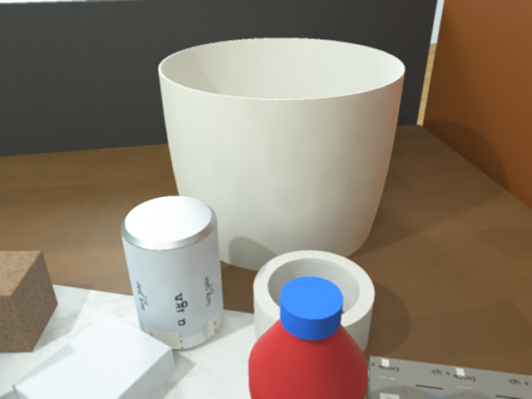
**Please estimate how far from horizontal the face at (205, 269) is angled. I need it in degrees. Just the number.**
90

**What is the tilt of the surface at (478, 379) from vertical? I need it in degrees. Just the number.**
90

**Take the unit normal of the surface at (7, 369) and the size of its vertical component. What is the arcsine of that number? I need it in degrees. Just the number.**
90

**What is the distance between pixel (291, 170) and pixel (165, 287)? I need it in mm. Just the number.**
145

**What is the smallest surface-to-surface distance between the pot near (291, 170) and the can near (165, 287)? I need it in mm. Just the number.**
43

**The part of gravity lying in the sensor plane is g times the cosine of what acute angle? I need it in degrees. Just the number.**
30

